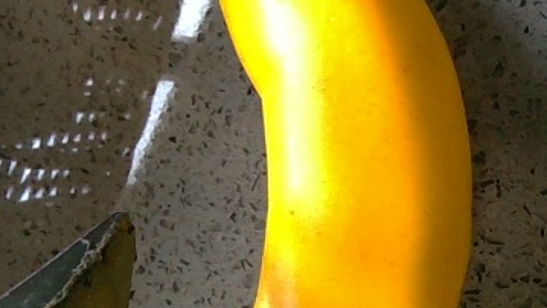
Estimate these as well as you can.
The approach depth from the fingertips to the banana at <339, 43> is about 1.5 cm.
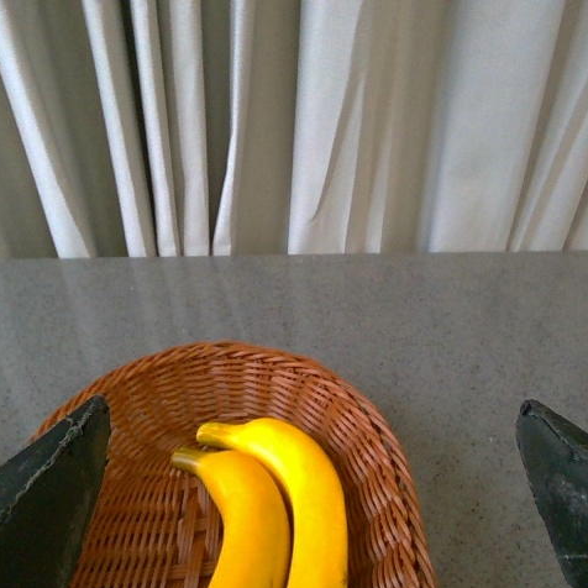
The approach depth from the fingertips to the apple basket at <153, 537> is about 11.6 cm.
